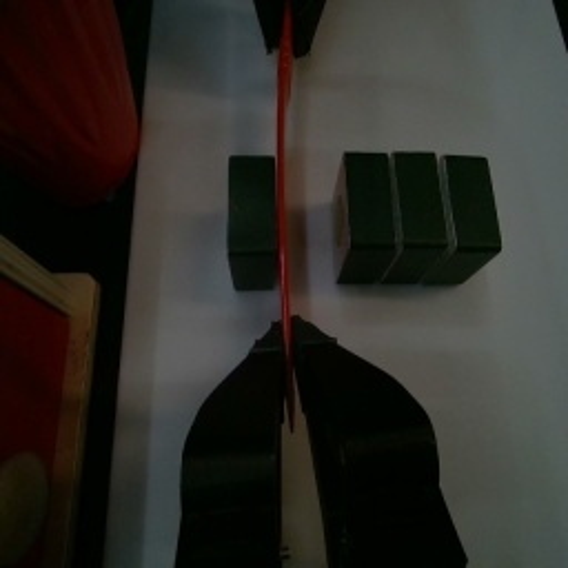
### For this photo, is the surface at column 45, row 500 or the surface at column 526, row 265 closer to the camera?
the surface at column 45, row 500

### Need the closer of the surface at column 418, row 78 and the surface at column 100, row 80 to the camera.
the surface at column 100, row 80

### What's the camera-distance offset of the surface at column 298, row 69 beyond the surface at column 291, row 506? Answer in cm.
6.1 cm

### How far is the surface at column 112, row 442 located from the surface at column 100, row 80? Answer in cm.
11.2 cm

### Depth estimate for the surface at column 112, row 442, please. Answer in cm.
14.3 cm

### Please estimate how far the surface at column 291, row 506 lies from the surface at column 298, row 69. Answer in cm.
17.3 cm

